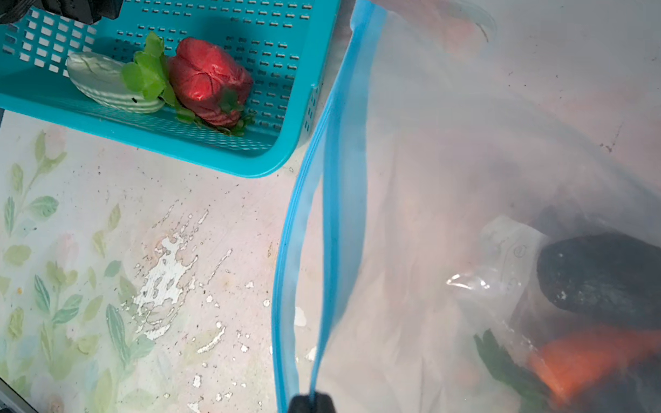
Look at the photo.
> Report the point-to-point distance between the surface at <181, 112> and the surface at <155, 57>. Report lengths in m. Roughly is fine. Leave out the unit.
0.05
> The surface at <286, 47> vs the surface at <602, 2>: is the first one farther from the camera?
yes
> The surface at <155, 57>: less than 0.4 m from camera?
yes
